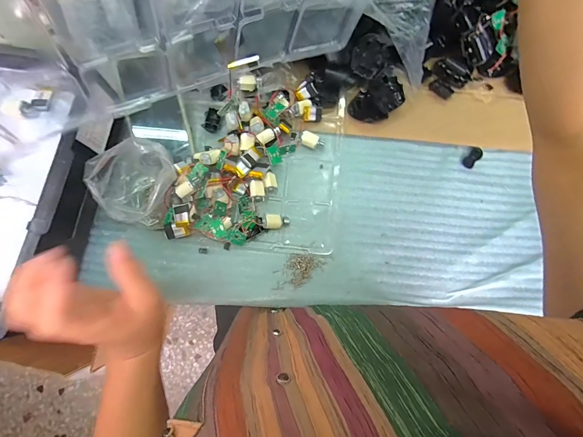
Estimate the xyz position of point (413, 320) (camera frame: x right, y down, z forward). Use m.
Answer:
(0.093, 0.078, 0.243)

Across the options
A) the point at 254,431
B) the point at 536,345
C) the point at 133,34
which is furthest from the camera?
the point at 133,34

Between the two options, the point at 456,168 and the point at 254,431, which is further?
the point at 456,168

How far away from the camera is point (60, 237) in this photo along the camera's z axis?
0.363 meters

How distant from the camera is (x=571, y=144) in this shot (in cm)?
24.2

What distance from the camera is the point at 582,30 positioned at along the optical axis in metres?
0.222

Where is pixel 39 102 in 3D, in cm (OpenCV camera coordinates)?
(-30.5, -14.1, 38.6)

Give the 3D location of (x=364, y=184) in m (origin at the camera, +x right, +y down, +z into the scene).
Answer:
(0.110, -0.051, 0.481)

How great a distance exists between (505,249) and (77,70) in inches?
24.93

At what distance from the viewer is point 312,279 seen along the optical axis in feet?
1.477

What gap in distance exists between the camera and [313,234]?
462 millimetres

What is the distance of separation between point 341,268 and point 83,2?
48.8cm

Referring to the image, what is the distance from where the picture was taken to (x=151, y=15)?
0.429 m

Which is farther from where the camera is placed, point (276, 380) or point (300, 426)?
point (276, 380)

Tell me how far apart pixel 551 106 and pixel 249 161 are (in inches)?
13.12

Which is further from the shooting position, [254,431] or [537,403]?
[254,431]

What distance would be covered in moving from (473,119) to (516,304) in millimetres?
292

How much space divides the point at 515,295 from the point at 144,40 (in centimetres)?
61.9

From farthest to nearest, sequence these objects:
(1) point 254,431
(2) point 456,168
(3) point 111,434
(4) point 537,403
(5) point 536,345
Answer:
(2) point 456,168 > (3) point 111,434 > (1) point 254,431 > (5) point 536,345 > (4) point 537,403

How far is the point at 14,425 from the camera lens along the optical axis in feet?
3.405

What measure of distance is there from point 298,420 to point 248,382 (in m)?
0.069

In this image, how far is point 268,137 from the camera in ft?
1.532

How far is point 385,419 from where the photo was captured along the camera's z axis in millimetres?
192
